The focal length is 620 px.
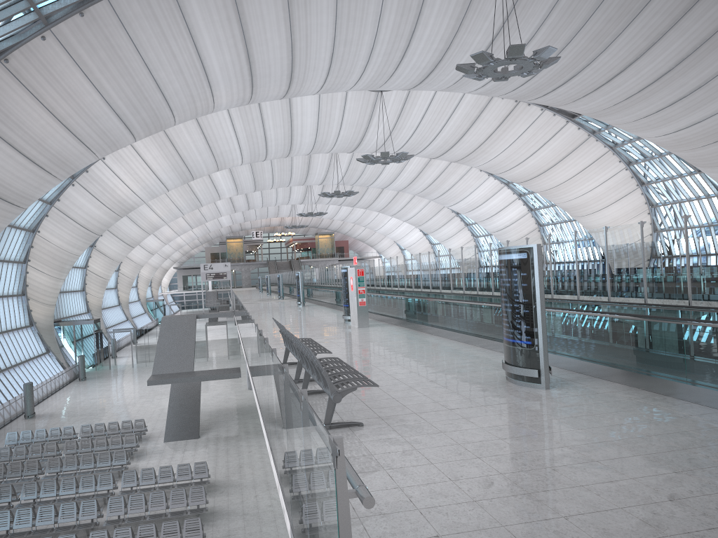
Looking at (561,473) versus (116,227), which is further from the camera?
(116,227)

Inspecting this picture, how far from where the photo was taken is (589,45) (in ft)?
100

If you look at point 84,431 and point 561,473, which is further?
point 84,431

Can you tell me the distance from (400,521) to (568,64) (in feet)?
106

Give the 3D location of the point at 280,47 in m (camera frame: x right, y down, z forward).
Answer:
(-3.51, -9.87, 27.66)

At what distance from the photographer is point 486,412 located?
6960 millimetres

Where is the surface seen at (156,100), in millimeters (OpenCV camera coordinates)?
(-9123, -7605, 28042)

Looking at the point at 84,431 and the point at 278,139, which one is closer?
the point at 84,431

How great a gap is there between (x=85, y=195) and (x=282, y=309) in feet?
65.6

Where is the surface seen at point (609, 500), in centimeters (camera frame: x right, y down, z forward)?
(170, 157, 422)

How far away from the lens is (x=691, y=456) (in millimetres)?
5038

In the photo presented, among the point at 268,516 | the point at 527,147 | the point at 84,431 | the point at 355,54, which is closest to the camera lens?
the point at 268,516

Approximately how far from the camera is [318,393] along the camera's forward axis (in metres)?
8.59

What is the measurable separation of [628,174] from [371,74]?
2779 centimetres

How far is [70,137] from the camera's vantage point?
27.2 m

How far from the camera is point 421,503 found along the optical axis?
4367 mm

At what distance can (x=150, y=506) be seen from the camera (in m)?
17.0

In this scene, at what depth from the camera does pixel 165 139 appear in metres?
42.1

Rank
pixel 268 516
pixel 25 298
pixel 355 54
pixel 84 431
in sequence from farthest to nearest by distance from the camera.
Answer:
pixel 25 298
pixel 355 54
pixel 84 431
pixel 268 516

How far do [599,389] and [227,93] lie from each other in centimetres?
2639

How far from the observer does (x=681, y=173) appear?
46.3 meters

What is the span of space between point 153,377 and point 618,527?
23401 mm

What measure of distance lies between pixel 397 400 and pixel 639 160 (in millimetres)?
46798
